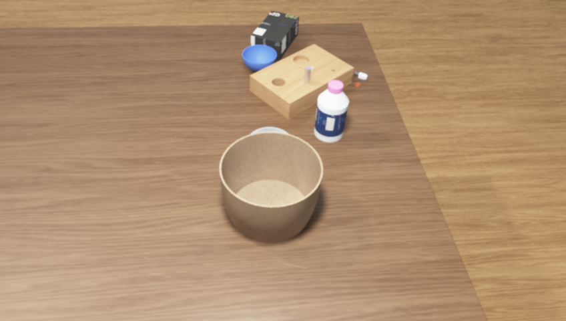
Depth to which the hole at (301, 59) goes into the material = 1.0 cm
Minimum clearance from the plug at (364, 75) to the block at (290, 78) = 2.5 cm
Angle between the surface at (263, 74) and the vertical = 90°
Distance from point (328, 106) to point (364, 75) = 26.5 cm
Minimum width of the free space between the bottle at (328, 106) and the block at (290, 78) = 5.6 cm
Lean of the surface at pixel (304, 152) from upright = 1°
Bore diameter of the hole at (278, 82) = 3.2 cm
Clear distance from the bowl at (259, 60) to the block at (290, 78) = 1.4 cm
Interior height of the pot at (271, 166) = 11.4 cm
